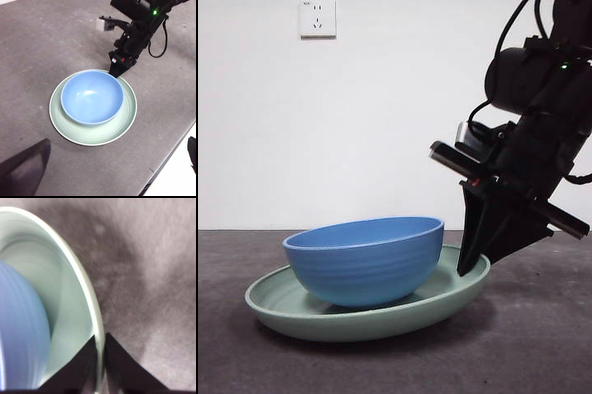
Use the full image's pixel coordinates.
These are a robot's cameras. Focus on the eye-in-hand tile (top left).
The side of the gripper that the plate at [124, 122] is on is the right.
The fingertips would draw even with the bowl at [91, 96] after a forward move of 0.339 m.
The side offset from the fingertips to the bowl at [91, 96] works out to 0.073 m left.
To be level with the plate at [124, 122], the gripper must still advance 0.286 m.
